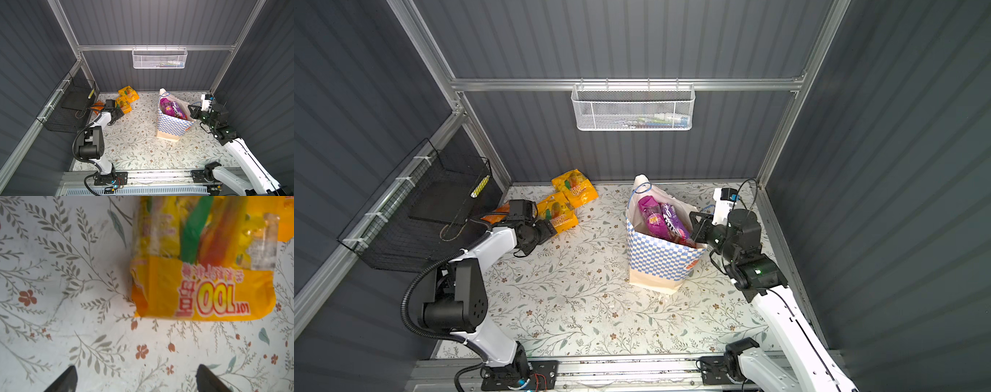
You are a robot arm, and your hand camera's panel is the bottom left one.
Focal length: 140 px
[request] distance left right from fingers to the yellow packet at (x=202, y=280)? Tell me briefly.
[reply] 2.1 in right, approximately.
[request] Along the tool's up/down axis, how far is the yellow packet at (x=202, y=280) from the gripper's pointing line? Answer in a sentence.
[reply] It's 1.8 in up.
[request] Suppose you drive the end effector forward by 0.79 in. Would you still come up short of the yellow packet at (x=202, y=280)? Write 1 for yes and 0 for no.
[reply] 1
